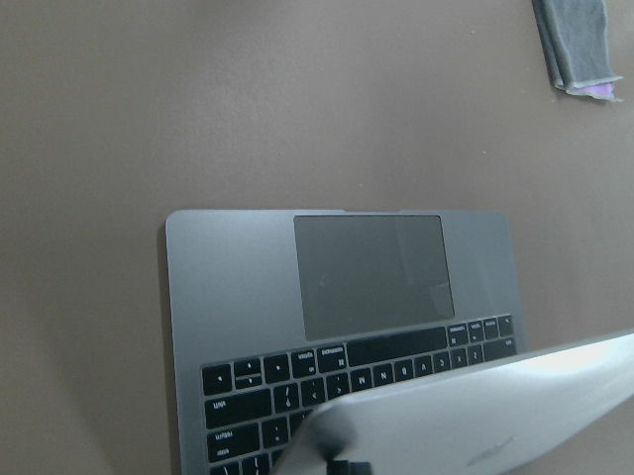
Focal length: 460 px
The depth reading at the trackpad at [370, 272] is 33.8 cm.
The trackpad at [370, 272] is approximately 8.5 cm in width.
